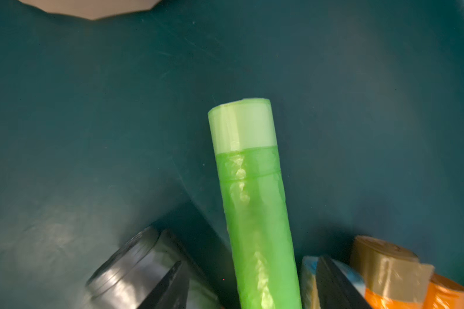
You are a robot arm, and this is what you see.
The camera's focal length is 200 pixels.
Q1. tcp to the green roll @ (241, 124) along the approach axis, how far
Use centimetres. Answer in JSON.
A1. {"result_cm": 4.9}

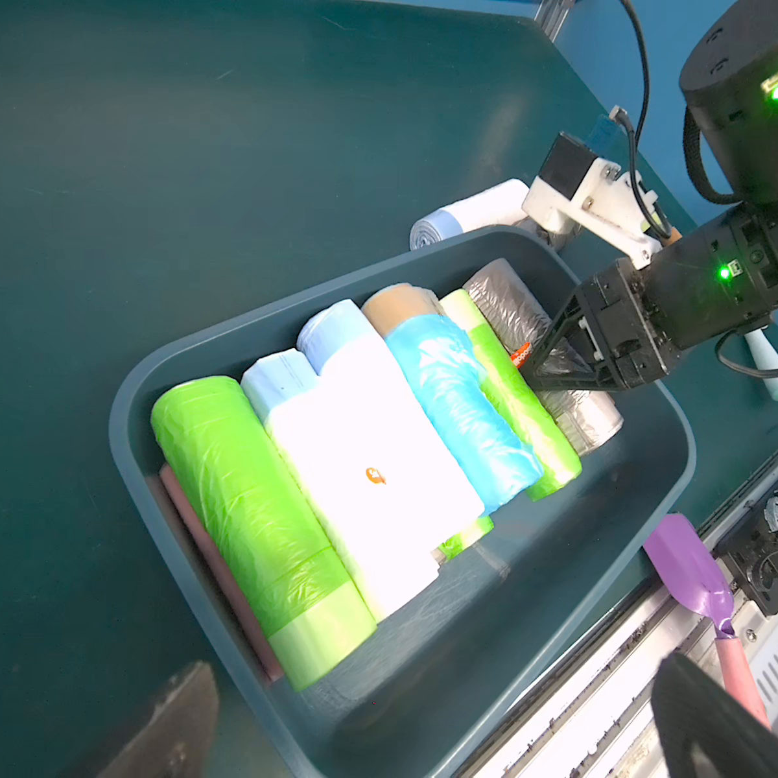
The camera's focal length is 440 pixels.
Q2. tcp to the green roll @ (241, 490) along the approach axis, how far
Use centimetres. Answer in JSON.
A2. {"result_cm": 10.5}

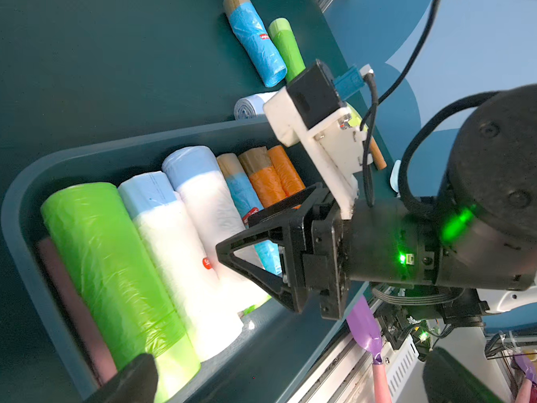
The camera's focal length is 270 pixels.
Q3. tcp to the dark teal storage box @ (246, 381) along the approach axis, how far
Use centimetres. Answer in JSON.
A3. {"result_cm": 9.9}

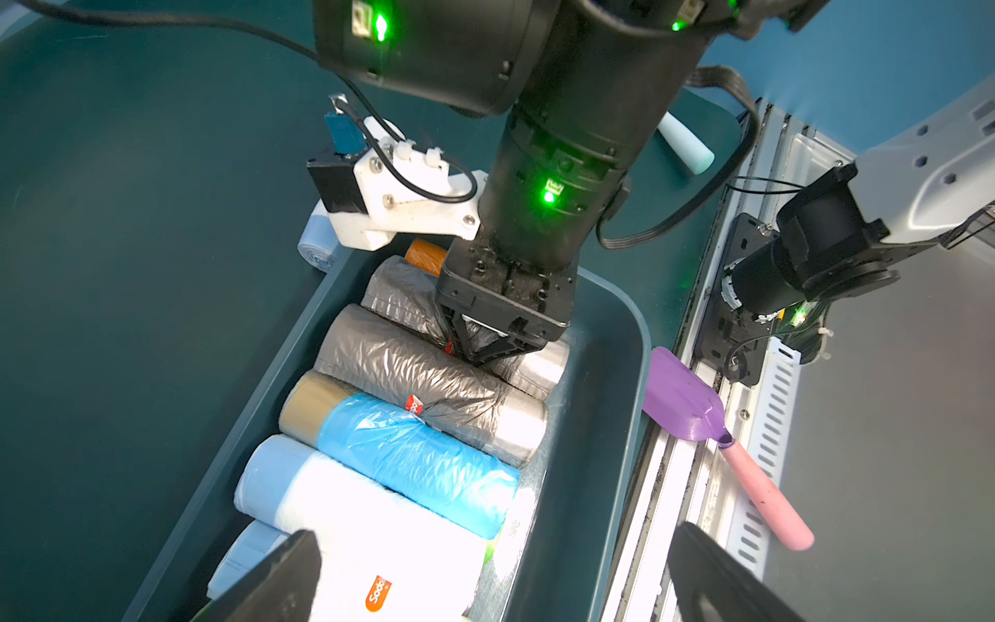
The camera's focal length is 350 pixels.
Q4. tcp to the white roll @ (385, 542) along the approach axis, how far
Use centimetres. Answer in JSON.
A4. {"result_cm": 6.7}

